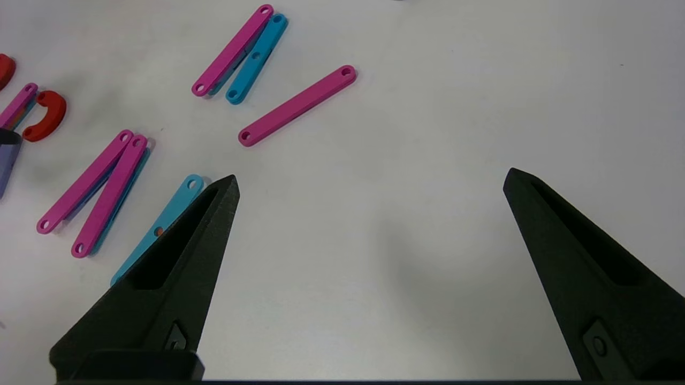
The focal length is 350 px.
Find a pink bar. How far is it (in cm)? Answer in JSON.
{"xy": [327, 87], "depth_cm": 32.6}
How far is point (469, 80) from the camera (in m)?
0.306
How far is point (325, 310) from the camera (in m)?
0.258
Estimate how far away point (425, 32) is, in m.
0.336
